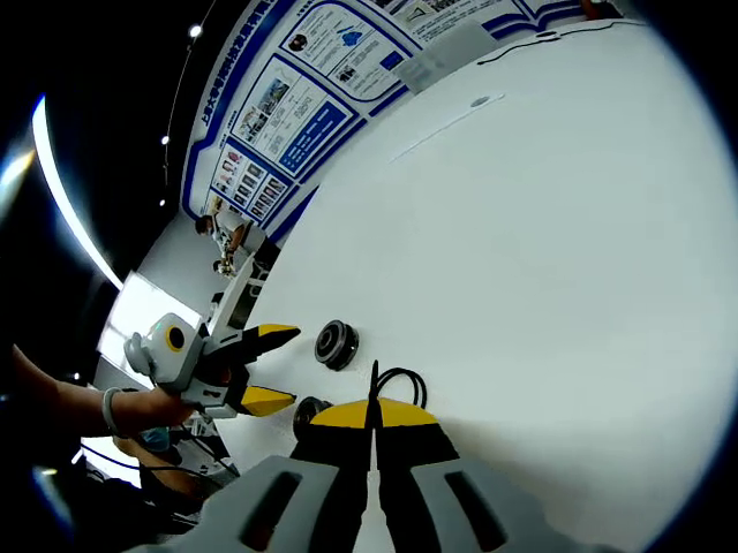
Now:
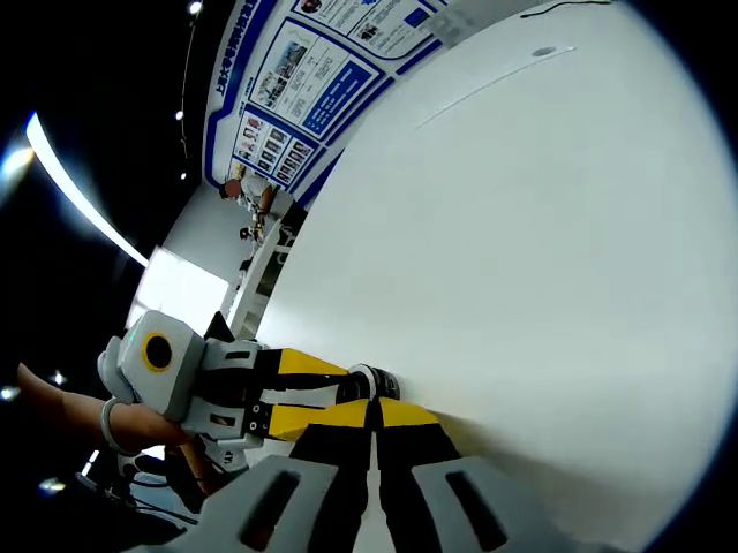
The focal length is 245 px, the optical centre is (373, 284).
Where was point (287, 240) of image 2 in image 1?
[260, 273]
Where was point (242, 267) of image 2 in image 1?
[214, 300]
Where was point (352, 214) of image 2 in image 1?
[324, 240]
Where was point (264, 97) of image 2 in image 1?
[245, 131]
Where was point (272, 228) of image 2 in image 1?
[245, 262]
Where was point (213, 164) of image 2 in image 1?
[191, 194]
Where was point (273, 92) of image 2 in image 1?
[254, 127]
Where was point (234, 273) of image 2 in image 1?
[206, 305]
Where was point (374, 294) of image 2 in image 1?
[340, 288]
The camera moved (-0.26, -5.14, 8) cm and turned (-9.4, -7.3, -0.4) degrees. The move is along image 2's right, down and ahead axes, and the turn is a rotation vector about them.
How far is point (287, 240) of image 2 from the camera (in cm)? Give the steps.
In image 1: (260, 273)
Lens distortion: too large to triangulate
Depth ≈ 206.7 cm
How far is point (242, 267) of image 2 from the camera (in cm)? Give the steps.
In image 1: (214, 300)
Lens distortion: too large to triangulate
Depth ≈ 302.3 cm
